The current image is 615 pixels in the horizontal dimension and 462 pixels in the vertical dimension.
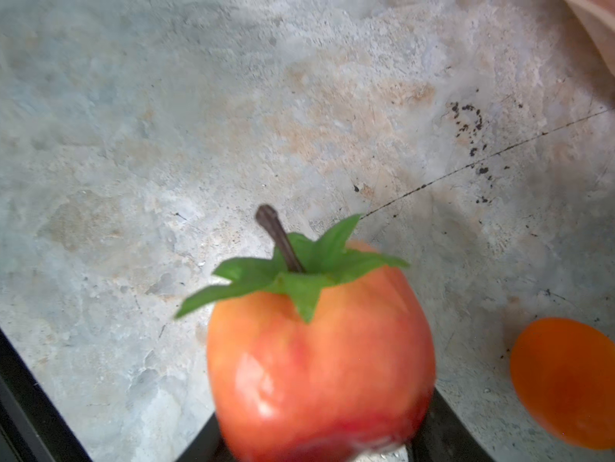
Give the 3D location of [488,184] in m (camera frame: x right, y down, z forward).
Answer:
(0.099, -0.024, 0.132)

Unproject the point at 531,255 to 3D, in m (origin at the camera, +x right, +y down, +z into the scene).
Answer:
(0.117, 0.012, 0.124)

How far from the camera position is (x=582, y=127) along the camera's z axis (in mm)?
124

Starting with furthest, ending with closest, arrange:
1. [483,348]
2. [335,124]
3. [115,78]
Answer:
1. [115,78]
2. [335,124]
3. [483,348]

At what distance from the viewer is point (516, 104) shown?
13.3 centimetres

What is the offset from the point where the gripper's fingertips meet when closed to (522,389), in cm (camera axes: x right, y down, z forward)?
(8.3, 1.4, 0.8)

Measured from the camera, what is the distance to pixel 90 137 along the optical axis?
0.190 m

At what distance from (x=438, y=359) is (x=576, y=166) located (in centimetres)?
12.0

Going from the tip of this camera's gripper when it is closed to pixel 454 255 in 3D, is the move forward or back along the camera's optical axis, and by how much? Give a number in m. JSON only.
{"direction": "forward", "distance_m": 0.038}

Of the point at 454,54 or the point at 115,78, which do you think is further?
the point at 115,78

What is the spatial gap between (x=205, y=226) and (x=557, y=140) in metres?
0.205

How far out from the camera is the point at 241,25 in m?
0.175

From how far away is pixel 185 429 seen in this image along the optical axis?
156 millimetres

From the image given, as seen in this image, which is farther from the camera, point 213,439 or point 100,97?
point 100,97

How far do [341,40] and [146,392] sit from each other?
230 mm

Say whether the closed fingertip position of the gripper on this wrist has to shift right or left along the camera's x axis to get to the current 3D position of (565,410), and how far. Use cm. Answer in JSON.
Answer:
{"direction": "right", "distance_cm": 8.6}

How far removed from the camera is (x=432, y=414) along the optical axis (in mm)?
65

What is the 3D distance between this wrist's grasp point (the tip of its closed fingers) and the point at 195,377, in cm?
10.0

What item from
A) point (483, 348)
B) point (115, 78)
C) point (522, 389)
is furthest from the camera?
point (115, 78)

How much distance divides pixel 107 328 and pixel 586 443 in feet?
0.789

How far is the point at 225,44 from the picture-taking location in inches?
6.91

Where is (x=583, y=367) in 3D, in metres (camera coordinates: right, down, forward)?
(0.101, 0.047, 0.085)

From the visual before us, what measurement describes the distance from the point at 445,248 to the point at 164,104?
19.5cm

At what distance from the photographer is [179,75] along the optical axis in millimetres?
181

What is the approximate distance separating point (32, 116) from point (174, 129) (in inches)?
4.38

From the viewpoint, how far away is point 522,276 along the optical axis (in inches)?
4.90

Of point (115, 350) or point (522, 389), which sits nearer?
point (522, 389)
